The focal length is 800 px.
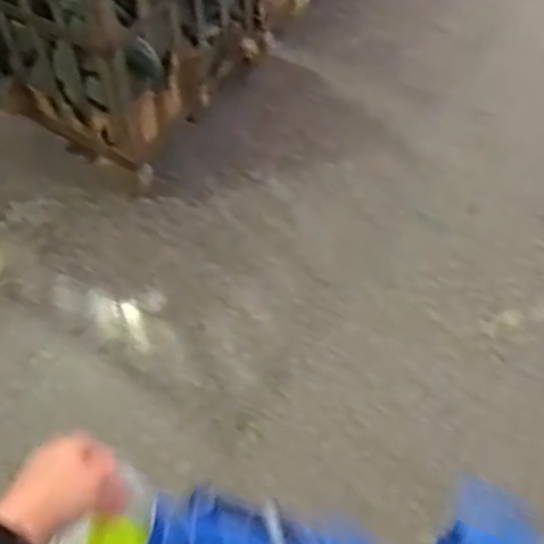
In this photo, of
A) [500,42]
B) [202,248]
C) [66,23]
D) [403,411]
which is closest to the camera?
[66,23]

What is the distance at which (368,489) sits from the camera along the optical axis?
4.732 feet

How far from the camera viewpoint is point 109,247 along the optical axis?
167.4 centimetres

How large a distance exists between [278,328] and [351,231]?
24.1 cm

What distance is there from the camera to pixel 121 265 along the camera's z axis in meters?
1.644

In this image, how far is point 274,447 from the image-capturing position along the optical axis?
4.819ft

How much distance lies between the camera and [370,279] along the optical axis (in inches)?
62.11

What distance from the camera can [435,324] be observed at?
5.043 ft

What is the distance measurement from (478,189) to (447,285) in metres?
0.264

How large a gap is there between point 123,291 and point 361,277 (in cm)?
47.5

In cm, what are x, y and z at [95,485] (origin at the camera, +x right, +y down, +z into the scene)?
(-12.6, 15.1, 58.3)

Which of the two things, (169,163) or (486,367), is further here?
(169,163)

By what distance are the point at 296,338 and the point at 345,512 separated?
0.324 m

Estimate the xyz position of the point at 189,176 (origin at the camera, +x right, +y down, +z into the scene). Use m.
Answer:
(-0.181, -0.209, 1.740)

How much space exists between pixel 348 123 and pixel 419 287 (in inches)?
16.74

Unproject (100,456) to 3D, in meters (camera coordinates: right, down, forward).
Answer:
(-0.132, 0.142, 0.631)

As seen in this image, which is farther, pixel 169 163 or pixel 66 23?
pixel 169 163

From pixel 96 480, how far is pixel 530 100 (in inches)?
55.87

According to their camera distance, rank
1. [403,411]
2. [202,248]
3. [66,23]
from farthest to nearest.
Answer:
[202,248], [403,411], [66,23]

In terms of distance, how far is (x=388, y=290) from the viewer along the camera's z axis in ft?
5.135

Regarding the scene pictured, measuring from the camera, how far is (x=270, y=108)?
1745 millimetres

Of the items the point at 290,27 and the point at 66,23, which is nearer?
the point at 66,23

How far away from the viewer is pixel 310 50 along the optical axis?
6.198 feet
